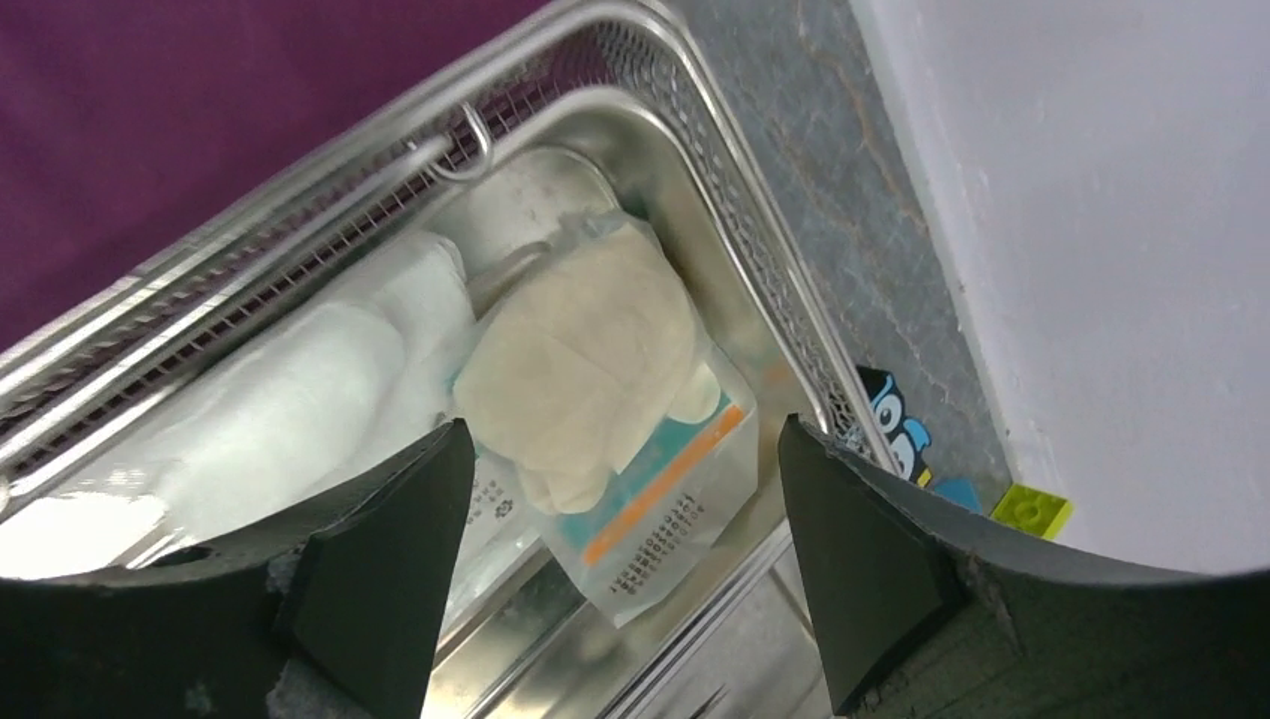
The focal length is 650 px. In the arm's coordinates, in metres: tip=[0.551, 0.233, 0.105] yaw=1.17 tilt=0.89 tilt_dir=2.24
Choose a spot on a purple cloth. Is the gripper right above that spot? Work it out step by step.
Purple cloth: at (169, 96)
Spot straight below the gripper: (525, 393)
Offset right in the image ≈ -0.088 m
Offset up in the image ≈ 0.083 m
Image right, in the arm's axes = (cos(yaw), sin(yaw)) = (cos(1.17), sin(1.17)) = (0.390, 0.921)
Image up, in the arm's axes = (-sin(yaw), cos(yaw)) = (-0.921, 0.390)
Move = offset right * image right + offset up * image up = -0.088 * (0.390, 0.921) + 0.083 * (-0.921, 0.390) = (-0.111, -0.049) m
New position = tip + move = (0.551, 0.233) + (-0.111, -0.049) = (0.440, 0.184) m
Length of the move = sqrt((-0.111)^2 + (-0.049)^2) = 0.121 m
Lined up (within 0.02 m)? 0.121 >= 0.02, so no
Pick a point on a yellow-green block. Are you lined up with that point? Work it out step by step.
Yellow-green block: at (1034, 510)
Spot straight below the gripper: (525, 393)
Offset right in the image ≈ 0.308 m
Offset up in the image ≈ -0.096 m
Image right, in the arm's axes = (cos(yaw), sin(yaw)) = (cos(1.17), sin(1.17)) = (0.390, 0.921)
Image up, in the arm's axes = (-sin(yaw), cos(yaw)) = (-0.921, 0.390)
Move = offset right * image right + offset up * image up = 0.308 * (0.390, 0.921) + (-0.096) * (-0.921, 0.390) = (0.209, 0.246) m
New position = tip + move = (0.551, 0.233) + (0.209, 0.246) = (0.760, 0.479) m
Length of the move = sqrt(0.209^2 + 0.246^2) = 0.323 m
Lined up (within 0.02 m)? 0.323 >= 0.02, so no
